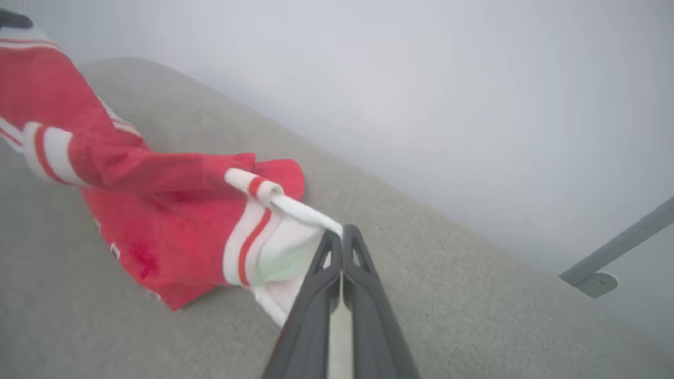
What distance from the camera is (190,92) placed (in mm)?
421

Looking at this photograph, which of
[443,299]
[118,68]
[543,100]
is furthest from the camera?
[118,68]

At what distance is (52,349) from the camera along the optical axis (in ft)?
0.568

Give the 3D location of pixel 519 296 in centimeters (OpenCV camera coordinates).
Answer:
(20.6, 12.0, 28.2)

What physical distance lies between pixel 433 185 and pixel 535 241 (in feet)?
0.639

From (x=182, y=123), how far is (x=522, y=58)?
1.488 ft

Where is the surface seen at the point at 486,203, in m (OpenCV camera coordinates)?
(0.265, 0.026, 0.447)

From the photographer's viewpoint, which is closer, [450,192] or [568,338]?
[568,338]

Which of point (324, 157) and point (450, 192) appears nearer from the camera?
point (324, 157)

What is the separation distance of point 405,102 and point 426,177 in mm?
144

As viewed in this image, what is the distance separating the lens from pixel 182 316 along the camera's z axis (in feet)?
0.659

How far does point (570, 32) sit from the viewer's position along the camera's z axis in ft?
0.914

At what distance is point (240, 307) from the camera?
0.213 metres

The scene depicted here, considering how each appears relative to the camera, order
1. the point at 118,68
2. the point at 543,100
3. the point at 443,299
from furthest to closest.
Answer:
the point at 118,68 > the point at 543,100 > the point at 443,299

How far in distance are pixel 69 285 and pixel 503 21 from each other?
1.698ft

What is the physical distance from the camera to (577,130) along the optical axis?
12.83 inches

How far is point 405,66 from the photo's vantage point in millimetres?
393

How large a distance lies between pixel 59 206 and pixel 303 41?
1.349ft

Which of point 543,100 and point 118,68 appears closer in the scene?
point 543,100

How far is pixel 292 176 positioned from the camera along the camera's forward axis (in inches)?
12.31

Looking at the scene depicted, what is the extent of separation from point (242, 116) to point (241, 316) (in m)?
0.295

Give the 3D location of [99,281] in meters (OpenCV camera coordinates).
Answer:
(-0.193, 0.076, 0.205)

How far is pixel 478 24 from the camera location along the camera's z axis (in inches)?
12.56
